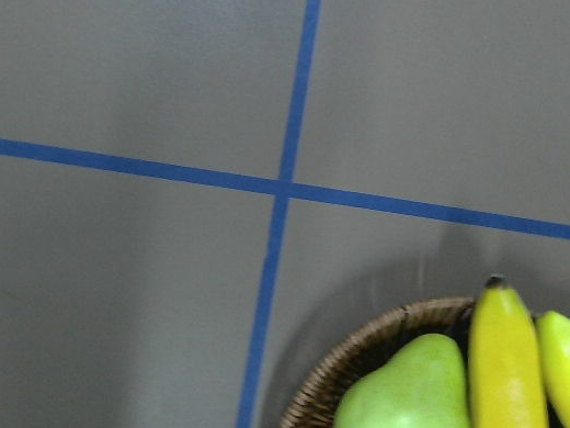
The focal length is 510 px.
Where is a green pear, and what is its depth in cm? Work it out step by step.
Pixel: (415, 391)
Edge pixels: (357, 381), (466, 381)
Size in pixels = 466 - 357 = 109 px
Real size ≈ 6.1 cm
Distance from the camera = focal length × real size / size in pixels = 510 × 6.1 / 109 = 28.5 cm
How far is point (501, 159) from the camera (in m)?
0.36
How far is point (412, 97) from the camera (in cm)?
35.4
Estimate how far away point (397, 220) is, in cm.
34.7
